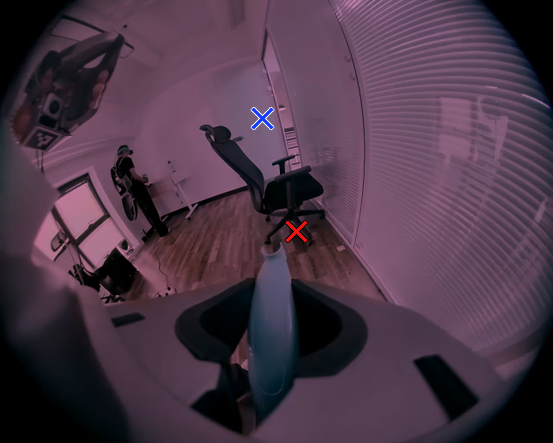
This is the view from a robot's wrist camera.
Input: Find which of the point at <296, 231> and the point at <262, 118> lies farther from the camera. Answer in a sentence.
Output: Ranking the point at <296, 231> and the point at <262, 118> by depth, the farther comes out as the point at <262, 118>.
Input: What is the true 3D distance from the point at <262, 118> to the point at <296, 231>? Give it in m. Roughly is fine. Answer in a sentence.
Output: In the real scene, the point at <262, 118> and the point at <296, 231> are separated by 2.1 m, point to point.
